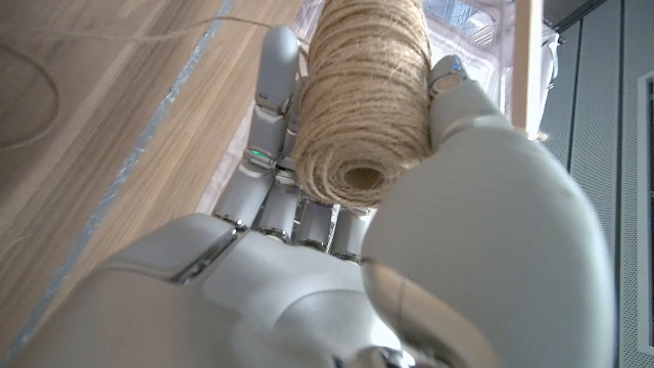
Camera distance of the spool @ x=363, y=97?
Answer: Estimated at 82 millimeters.
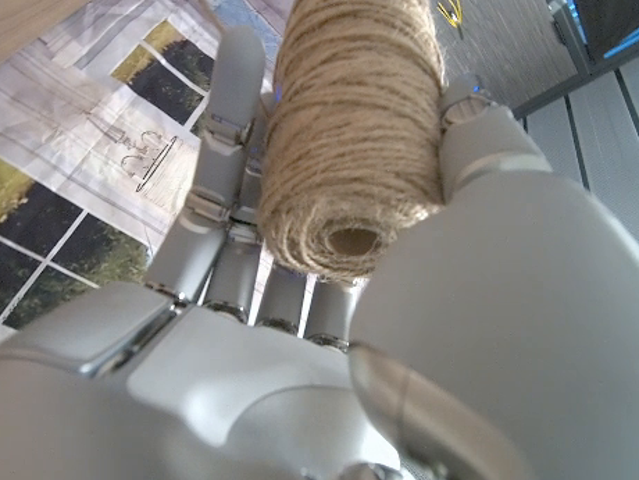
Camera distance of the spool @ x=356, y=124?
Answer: Estimated at 84 millimeters.
